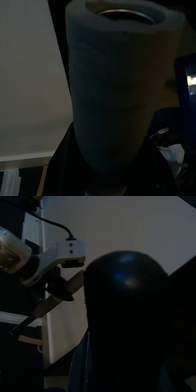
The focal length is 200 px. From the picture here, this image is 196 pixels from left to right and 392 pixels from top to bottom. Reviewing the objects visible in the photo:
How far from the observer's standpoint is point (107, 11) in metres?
0.07

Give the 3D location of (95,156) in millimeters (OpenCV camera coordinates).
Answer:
(-1, 19, 66)

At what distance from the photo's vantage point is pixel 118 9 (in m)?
0.07

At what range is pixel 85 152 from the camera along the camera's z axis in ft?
0.22

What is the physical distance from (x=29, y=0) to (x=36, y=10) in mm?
18

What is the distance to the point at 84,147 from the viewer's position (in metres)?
0.07

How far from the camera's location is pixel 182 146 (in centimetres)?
68.4

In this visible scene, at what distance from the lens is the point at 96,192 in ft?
0.27

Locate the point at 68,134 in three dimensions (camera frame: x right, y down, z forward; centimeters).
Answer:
(-1.1, 1.4, 7.5)

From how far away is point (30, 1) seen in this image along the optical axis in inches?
12.81

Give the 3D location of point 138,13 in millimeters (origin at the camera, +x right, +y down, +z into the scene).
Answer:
(13, -28, 66)

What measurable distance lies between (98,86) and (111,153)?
0.077 feet

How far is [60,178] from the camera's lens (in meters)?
0.06

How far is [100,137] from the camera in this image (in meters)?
0.06

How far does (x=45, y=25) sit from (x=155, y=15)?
13.02 inches
